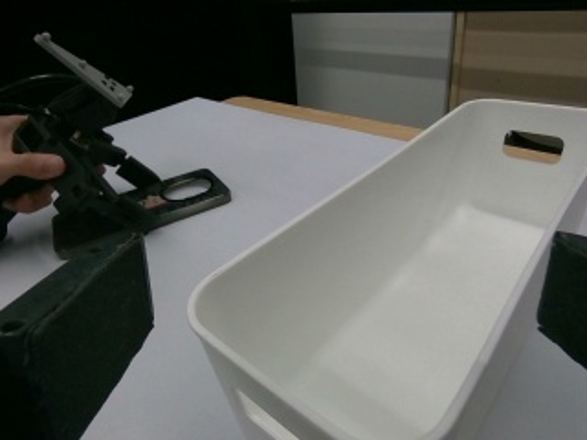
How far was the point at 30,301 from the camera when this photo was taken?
64mm

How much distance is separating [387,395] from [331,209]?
0.100m

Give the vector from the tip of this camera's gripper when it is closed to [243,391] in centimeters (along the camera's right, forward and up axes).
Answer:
(-3.0, 2.7, -5.3)

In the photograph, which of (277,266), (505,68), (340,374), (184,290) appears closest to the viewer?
(277,266)

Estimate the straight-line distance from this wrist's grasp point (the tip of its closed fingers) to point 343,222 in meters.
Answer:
0.101

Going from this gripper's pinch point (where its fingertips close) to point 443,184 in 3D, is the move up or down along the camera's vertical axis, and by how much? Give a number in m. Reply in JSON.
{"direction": "up", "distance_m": 0.034}

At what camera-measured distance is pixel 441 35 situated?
1.391 m

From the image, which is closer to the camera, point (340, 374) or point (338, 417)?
point (338, 417)

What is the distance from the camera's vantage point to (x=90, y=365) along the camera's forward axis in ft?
0.232

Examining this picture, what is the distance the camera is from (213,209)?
1.282 ft

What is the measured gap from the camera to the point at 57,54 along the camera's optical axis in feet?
1.008

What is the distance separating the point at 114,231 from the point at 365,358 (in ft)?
0.839

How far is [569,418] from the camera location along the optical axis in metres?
0.182

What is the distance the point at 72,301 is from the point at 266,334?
0.133 m

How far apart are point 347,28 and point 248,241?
5.075ft

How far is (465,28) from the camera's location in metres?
1.339

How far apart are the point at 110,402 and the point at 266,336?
0.102 m

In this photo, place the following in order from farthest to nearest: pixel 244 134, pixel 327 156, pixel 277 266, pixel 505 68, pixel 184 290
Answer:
pixel 505 68 → pixel 244 134 → pixel 327 156 → pixel 184 290 → pixel 277 266

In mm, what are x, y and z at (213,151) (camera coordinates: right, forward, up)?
(-103, 523, 90)

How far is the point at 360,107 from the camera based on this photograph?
176.1 cm

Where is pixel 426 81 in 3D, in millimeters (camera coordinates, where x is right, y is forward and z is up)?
(511, 1506, 531)

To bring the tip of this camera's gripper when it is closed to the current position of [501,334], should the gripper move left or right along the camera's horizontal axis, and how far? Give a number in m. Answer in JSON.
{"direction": "right", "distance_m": 0.051}

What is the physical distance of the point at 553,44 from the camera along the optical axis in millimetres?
1187

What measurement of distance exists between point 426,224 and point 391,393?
5.41 inches

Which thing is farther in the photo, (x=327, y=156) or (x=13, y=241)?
(x=327, y=156)

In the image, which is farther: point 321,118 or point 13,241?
point 321,118

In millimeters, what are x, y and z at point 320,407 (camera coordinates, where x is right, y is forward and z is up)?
(14, 201, -95)
